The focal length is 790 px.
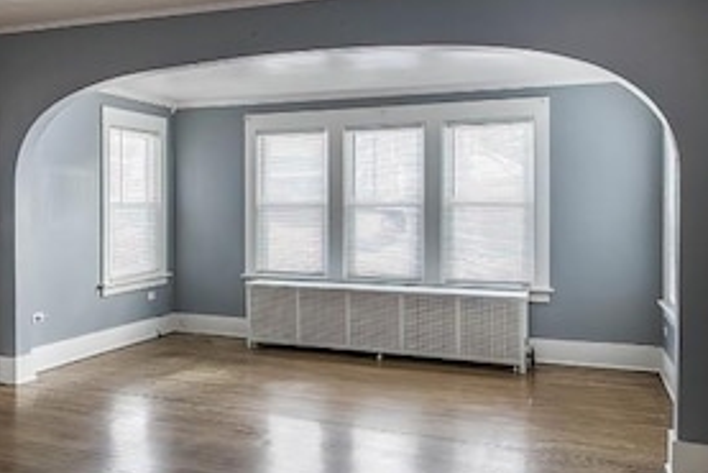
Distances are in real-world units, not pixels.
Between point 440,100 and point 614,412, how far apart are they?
3.12 metres

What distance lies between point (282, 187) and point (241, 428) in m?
3.57

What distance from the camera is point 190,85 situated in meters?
7.17

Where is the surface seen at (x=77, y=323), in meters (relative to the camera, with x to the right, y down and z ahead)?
(-2.46, 0.78, 6.67)

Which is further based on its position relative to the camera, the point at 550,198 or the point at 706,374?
the point at 550,198

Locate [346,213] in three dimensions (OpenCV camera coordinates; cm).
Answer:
(-12, -22, 772)

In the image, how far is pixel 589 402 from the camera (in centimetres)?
585

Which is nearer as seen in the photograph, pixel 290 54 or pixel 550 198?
pixel 290 54

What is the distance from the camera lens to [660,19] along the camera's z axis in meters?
4.21

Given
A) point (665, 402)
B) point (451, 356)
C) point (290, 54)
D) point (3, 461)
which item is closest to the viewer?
point (3, 461)

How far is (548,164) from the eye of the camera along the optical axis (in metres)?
7.19

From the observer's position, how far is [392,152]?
24.9 ft

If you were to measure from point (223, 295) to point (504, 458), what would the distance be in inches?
170

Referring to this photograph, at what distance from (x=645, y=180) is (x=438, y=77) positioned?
1.85 m

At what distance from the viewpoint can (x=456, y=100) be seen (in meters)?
7.34

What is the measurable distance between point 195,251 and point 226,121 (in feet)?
4.64

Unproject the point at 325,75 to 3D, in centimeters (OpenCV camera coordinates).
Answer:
(-27, -134, 662)

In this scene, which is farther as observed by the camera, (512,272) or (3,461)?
(512,272)

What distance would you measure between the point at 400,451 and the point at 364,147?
3.80 metres

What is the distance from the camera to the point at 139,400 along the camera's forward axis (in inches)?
210

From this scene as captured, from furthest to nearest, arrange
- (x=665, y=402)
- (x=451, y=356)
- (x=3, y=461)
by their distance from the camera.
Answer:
(x=451, y=356), (x=665, y=402), (x=3, y=461)

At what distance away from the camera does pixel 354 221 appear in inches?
304

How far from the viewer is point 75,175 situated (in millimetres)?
6664
